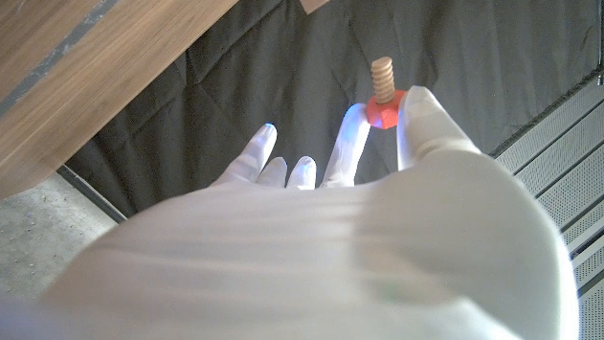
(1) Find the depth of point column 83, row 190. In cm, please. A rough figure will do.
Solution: approx. 54 centimetres
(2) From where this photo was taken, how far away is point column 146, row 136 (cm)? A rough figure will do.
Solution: approx. 53 centimetres
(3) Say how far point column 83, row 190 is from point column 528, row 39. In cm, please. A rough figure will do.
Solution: approx. 132 centimetres
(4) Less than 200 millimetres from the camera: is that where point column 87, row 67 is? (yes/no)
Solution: no
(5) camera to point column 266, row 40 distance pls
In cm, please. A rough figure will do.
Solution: approx. 52 centimetres
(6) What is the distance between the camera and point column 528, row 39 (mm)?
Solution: approx. 654 millimetres
